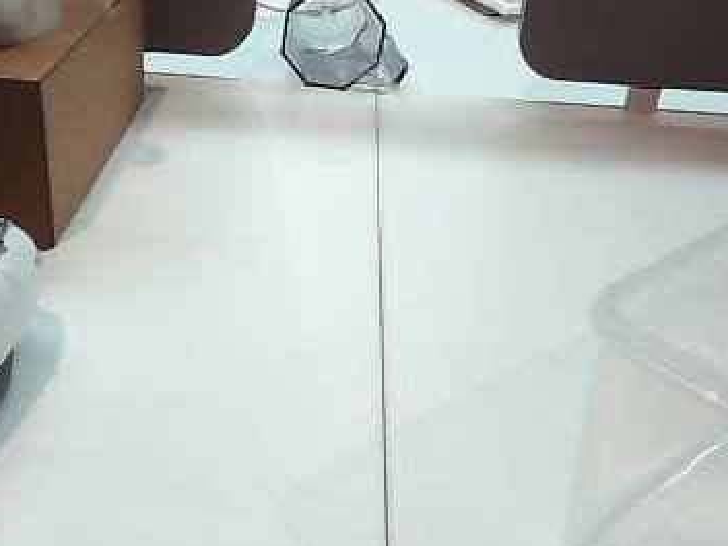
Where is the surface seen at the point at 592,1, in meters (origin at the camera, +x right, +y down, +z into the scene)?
(0.166, -0.200, 0.706)

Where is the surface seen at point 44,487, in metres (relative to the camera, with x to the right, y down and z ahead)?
(-0.116, 0.078, 0.333)

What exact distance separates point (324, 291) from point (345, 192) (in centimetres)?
12.3

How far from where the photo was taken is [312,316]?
0.45 metres

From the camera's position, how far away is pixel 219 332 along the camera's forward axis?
1.420 feet

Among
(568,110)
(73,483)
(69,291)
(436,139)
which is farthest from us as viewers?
(568,110)

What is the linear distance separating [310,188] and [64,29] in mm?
174

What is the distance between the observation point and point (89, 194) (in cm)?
55.1

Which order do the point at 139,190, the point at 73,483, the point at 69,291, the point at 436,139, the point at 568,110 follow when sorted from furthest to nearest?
the point at 568,110 > the point at 436,139 > the point at 139,190 > the point at 69,291 > the point at 73,483

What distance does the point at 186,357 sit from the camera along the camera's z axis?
413mm

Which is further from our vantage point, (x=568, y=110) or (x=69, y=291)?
(x=568, y=110)

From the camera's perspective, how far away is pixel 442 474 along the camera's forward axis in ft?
1.19

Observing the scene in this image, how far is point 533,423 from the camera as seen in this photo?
39.8cm

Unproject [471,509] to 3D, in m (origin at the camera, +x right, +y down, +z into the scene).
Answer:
(0.039, 0.087, 0.349)

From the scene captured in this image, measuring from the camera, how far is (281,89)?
2.442 ft

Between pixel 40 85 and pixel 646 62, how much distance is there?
18.49 inches

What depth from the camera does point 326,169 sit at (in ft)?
2.01

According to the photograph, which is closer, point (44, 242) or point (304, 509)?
point (304, 509)

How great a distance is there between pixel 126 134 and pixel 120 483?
350 mm

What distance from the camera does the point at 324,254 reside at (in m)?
0.51

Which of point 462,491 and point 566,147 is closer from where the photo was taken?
point 462,491

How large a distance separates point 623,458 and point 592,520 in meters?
0.05

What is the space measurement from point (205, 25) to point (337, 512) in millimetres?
482
